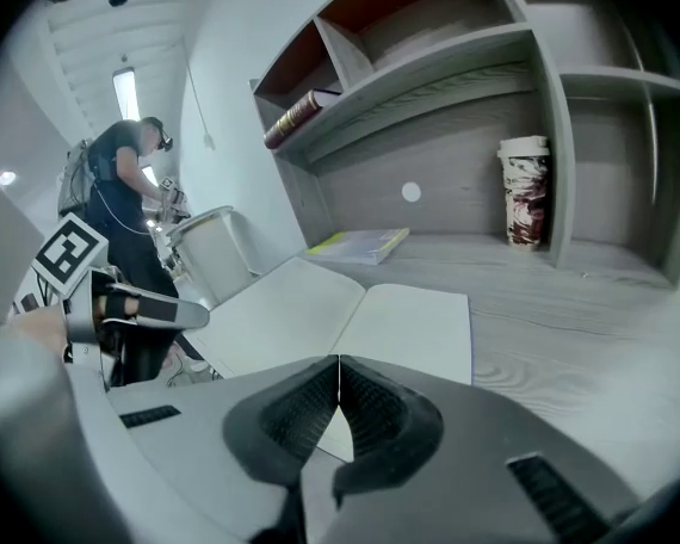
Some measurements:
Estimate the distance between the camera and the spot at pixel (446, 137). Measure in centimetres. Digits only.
28.0
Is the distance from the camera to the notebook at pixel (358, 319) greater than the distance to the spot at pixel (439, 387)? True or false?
True
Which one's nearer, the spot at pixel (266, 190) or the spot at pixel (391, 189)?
spot at pixel (391, 189)
